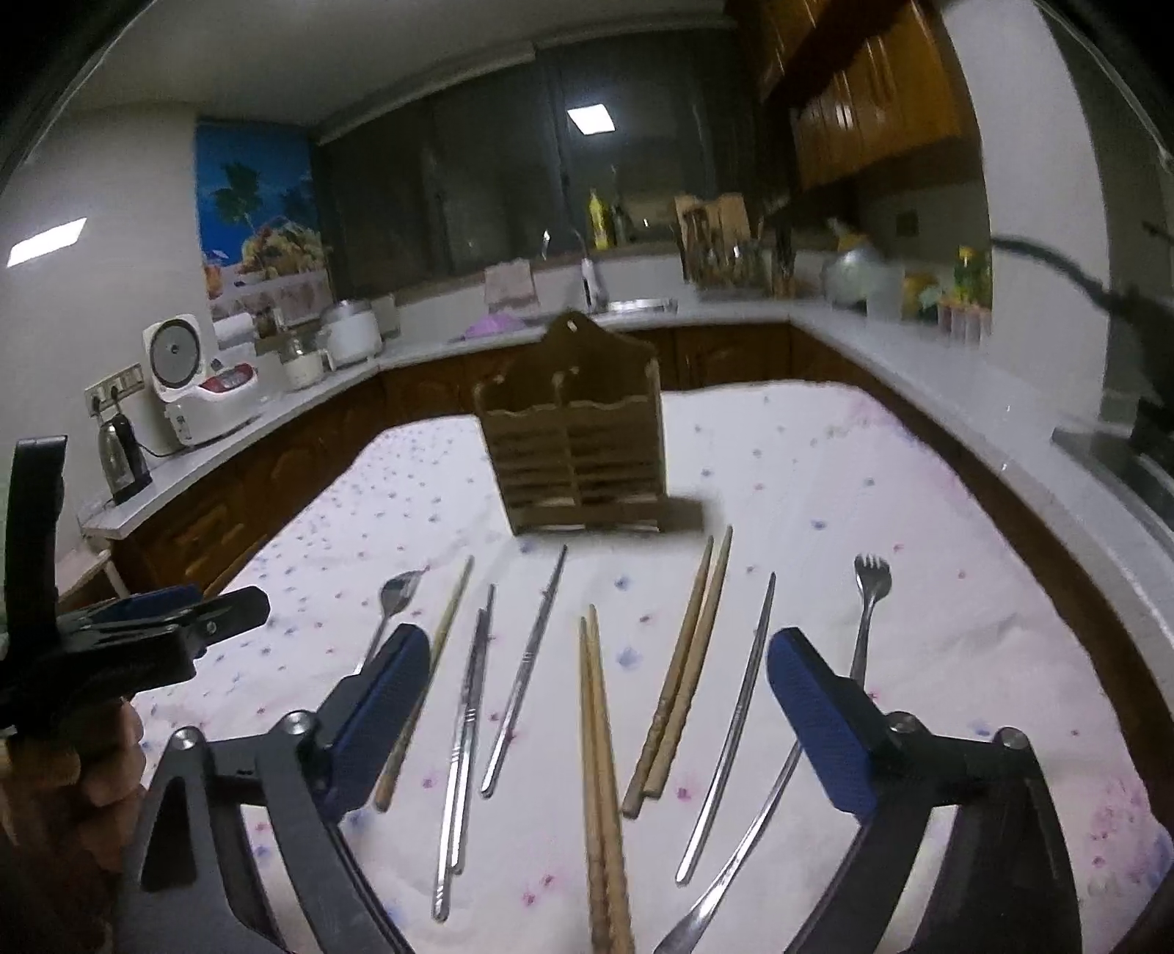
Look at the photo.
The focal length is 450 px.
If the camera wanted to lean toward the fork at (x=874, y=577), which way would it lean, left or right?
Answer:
right
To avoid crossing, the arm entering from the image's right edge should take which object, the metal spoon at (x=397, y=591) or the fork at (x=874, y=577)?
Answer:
the fork
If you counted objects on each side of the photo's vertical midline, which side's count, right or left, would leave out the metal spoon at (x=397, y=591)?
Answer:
right
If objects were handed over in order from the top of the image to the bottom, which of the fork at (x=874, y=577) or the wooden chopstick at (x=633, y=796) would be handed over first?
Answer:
the fork
